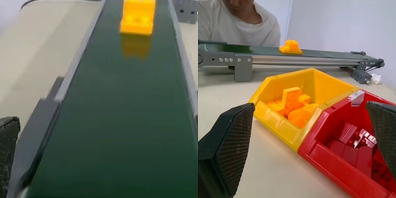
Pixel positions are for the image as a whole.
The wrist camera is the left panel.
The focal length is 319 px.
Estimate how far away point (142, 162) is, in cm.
13.7
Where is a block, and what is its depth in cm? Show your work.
Location: (137, 12)
Edge pixels: (122, 10), (154, 13)
Size in pixels = √((154 − 122)² + (13 − 10)²) = 32 px
True size ≈ 2.9 cm
Depth = focal length × true size / size in pixels = 319 × 2.9 / 32 = 28.9 cm
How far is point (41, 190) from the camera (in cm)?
13.1
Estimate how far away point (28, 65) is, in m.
0.410
